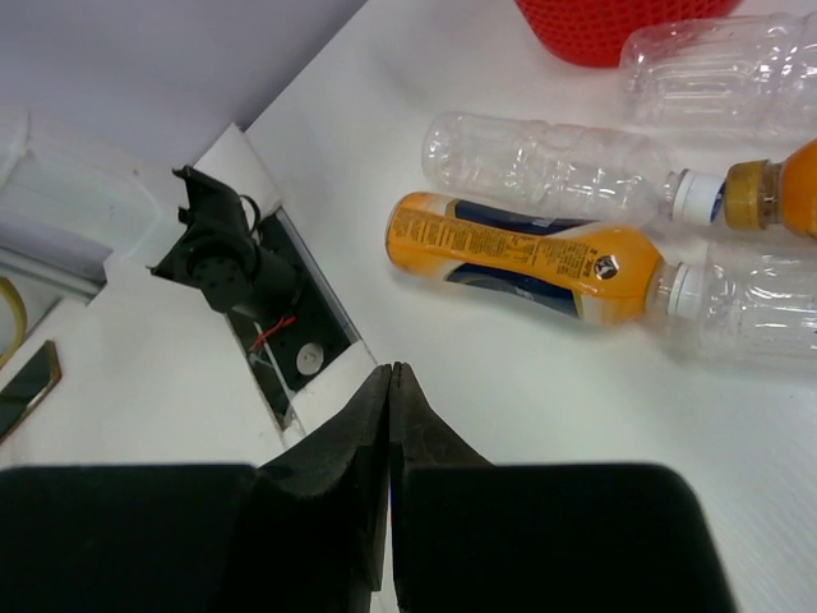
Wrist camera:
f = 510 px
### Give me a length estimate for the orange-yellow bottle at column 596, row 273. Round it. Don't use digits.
Nineteen centimetres

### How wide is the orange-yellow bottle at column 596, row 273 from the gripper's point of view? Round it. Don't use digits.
Five centimetres

